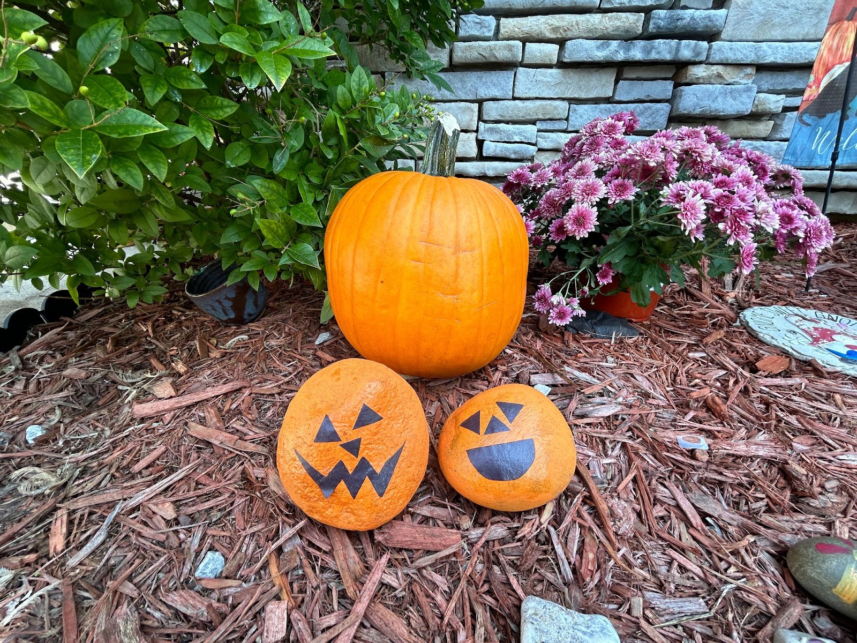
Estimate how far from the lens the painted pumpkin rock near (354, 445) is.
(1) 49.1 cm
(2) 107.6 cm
(1) 49.1 cm

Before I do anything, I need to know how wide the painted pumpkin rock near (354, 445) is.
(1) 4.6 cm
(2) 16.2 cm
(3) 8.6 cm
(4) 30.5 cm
(2) 16.2 cm

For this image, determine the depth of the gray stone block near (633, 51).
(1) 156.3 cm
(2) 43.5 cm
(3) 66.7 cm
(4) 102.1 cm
(4) 102.1 cm

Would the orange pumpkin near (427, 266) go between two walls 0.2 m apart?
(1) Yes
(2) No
(2) No

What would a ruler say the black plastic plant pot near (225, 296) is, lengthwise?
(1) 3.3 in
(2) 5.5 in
(2) 5.5 in

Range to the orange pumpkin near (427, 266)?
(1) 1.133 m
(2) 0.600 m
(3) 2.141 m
(2) 0.600 m

